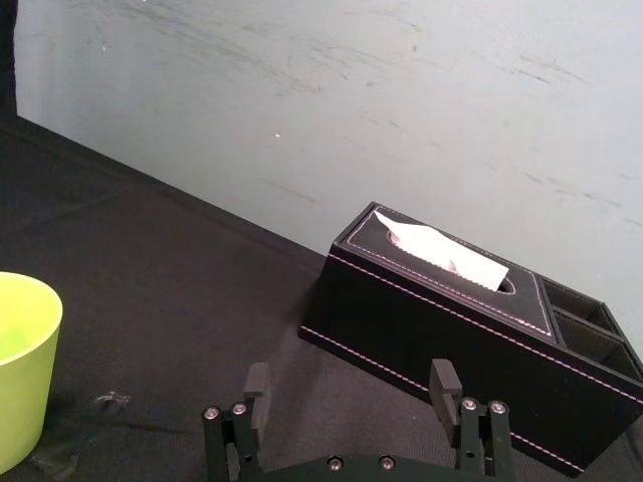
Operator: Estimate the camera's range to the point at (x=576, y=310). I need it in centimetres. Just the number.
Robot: 37.9
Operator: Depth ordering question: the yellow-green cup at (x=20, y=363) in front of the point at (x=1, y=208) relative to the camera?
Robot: yep
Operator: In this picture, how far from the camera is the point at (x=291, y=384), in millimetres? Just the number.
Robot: 293
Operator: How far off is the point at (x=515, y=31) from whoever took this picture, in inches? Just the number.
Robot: 21.9
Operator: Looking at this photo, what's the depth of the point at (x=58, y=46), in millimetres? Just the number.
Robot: 807
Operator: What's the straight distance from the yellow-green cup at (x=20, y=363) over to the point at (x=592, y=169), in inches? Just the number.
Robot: 27.1
